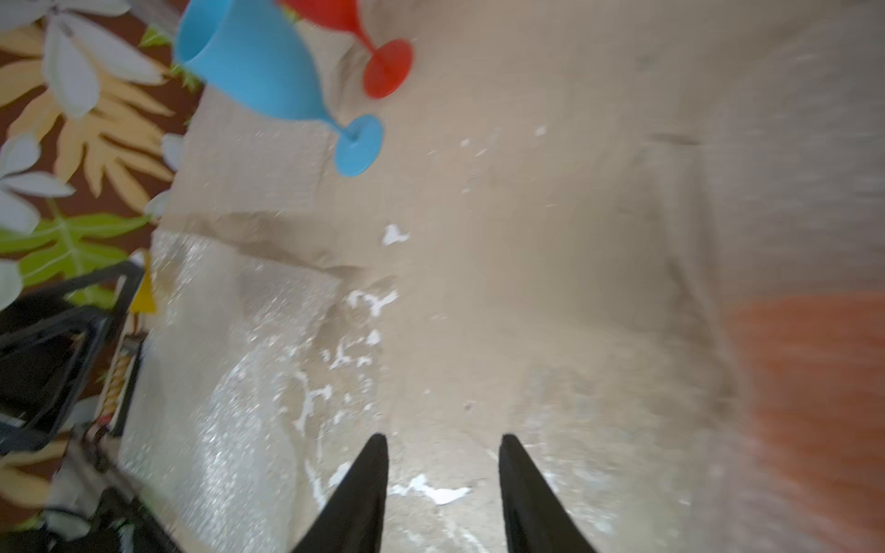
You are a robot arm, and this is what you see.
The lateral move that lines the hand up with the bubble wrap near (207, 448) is 28.3 centimetres to the left.
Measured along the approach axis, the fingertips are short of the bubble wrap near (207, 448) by 18.4 centimetres.
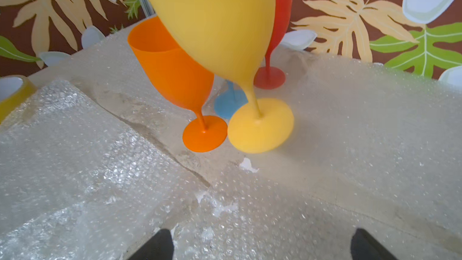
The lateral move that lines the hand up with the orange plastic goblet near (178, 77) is 8.8 centimetres to the left.
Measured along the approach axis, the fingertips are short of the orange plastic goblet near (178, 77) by 14.9 centimetres.
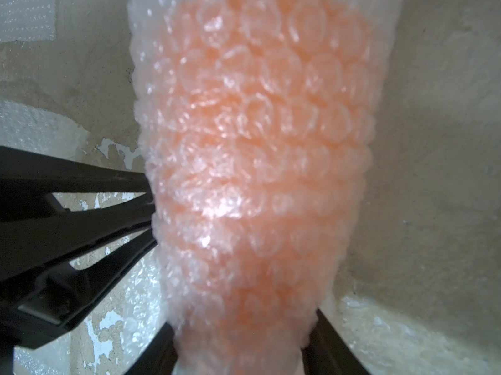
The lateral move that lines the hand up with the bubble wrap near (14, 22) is 27.7 centimetres to the left.
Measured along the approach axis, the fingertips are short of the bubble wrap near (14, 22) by 23.9 centimetres.
